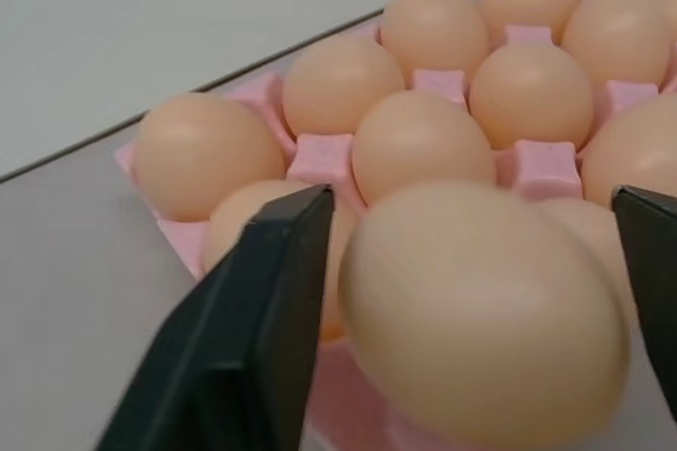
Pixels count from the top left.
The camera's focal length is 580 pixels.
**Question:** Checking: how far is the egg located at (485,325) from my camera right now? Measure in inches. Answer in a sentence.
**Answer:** The camera is separated from the egg located at (485,325) by 3.1 inches.

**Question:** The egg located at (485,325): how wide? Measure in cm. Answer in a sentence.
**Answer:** The egg located at (485,325) measures 4.6 centimeters across.

